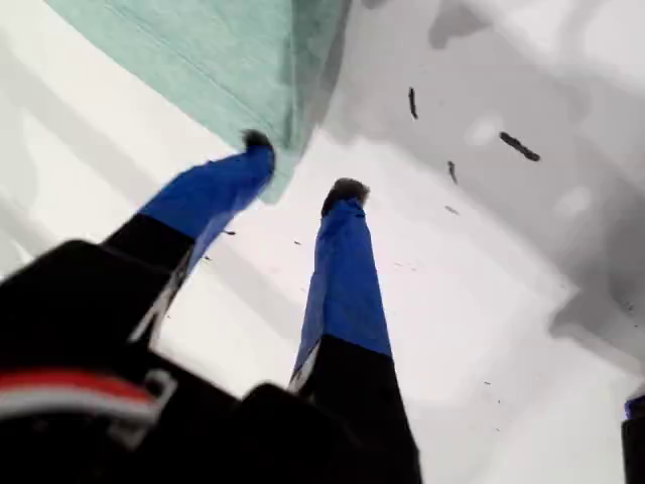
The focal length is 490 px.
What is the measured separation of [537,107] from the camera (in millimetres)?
147
